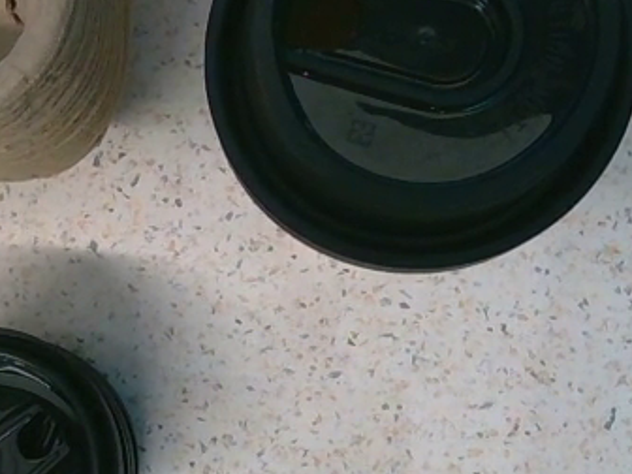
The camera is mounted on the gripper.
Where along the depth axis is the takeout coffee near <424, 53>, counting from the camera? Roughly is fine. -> 150 mm
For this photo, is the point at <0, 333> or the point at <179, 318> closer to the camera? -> the point at <0, 333>
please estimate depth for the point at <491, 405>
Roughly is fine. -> 261 mm
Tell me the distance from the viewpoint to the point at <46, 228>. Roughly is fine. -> 264 mm
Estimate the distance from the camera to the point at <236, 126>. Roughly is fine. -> 157 mm
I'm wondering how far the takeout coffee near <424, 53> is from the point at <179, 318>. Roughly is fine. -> 146 mm
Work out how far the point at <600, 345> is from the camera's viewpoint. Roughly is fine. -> 265 mm
